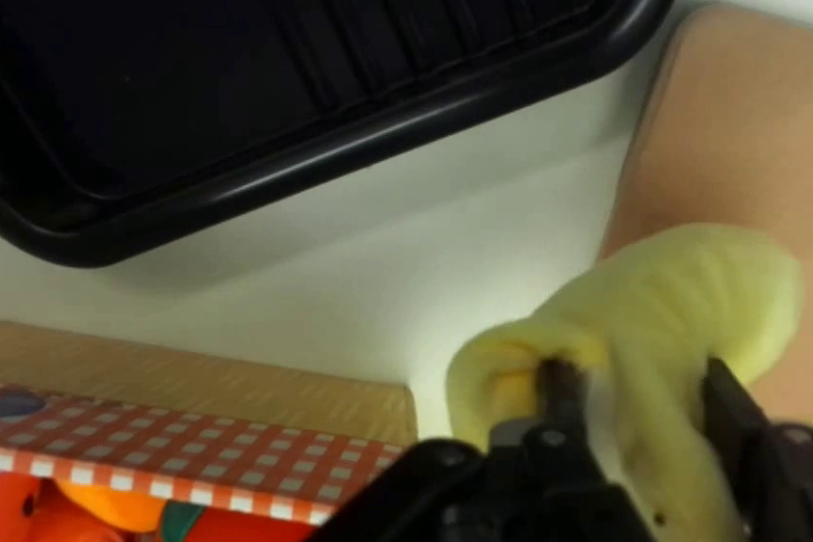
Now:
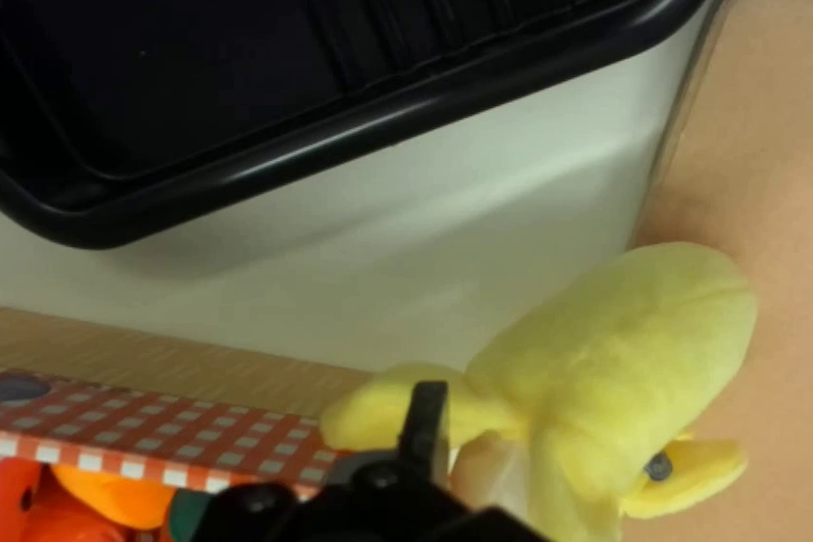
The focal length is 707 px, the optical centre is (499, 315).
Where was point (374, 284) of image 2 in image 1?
[356, 295]
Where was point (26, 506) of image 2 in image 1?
[28, 512]
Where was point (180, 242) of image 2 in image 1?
[170, 258]
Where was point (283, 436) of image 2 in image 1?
[266, 447]
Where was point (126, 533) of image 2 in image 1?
[125, 536]
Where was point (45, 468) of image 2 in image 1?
[43, 479]
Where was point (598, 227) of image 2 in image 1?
[569, 239]
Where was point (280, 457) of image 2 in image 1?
[262, 468]
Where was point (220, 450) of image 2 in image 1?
[204, 463]
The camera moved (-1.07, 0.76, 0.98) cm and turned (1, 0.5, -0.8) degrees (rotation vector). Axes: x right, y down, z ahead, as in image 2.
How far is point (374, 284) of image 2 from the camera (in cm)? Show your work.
Same point in image 1: (356, 295)
Lens distortion: small
Corrected for the turn = (356, 295) rotated by (-1, -0.5, 0.8) degrees = (350, 305)
Disparity in x = 350 - 374 = -24 px
Pixels from centre = 350 - 499 = -149 px
Depth = (focal length * move right - pixels from centre * move ahead) / disparity = (707 * (-1.07) - (-149) * 0.98) / (-24) = (-756.49 - (-146.02)) / (-24) = -610.47 / (-24) = 25.4 cm
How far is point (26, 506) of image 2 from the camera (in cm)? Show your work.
Same point in image 1: (28, 512)
Lens distortion: small
Corrected for the turn = (28, 512) rotated by (-1, -0.5, 0.8) degrees = (14, 520)
Disparity in y = 520 - 506 = 14 px
Pixels from centre = 520 - 315 = 205 px
Depth = (focal length * move down - pixels from centre * move ahead) / disparity = (707 * 0.76 - 205 * 0.98) / 14 = (537.32 - 200.9) / 14 = 336.42 / 14 = 24.0 cm
